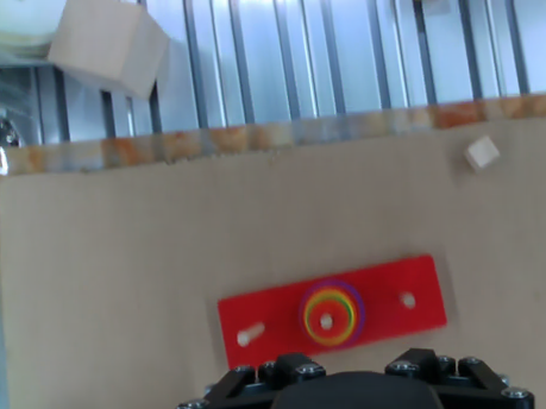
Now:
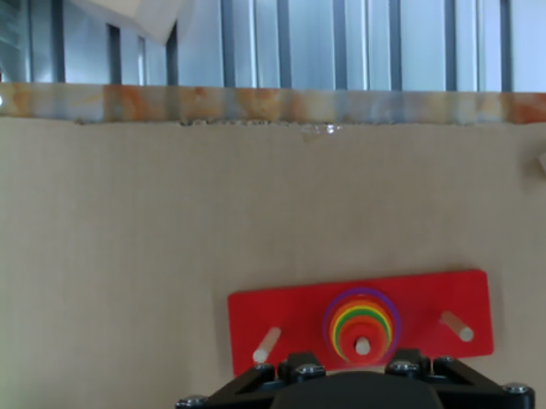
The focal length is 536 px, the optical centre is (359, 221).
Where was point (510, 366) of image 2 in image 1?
[465, 336]
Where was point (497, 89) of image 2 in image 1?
[424, 102]
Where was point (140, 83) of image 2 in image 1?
[131, 135]
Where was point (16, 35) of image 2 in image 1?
[28, 108]
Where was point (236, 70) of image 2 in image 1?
[208, 114]
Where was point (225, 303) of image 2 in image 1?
[216, 308]
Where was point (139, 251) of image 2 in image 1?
[141, 271]
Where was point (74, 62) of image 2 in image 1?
[76, 124]
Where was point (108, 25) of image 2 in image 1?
[101, 91]
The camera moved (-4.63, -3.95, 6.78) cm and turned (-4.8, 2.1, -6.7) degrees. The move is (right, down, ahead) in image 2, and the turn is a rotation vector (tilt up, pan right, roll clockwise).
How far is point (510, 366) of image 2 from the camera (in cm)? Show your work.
Match in image 1: (465, 336)
Lens distortion: small
Corrected for the turn = (465, 336) rotated by (4.8, -2.1, 6.7) degrees = (432, 299)
Parallax in x = 432 - 510 = -78 px
Pixels from centre = 432 - 359 = 73 px
Depth = (focal length × move right - pixels from centre × move ahead) / parallax = (536 × (-4.63) - 73 × 6.78) / (-78) = (-2481.68 - 494.94) / (-78) = -2976.62 / (-78) = 38.2 cm
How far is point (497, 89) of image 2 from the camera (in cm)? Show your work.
Match in image 1: (424, 102)
Lens distortion: small
Corrected for the turn = (424, 102) rotated by (4.8, -2.1, 6.7) degrees = (422, 62)
Parallax in x = 422 - 497 = -75 px
Pixels from centre = 422 - 359 = 63 px
Depth = (focal length × move right - pixels from centre × move ahead) / parallax = (536 × (-4.63) - 63 × 6.78) / (-75) = (-2481.68 - 427.14) / (-75) = -2908.82 / (-75) = 38.8 cm
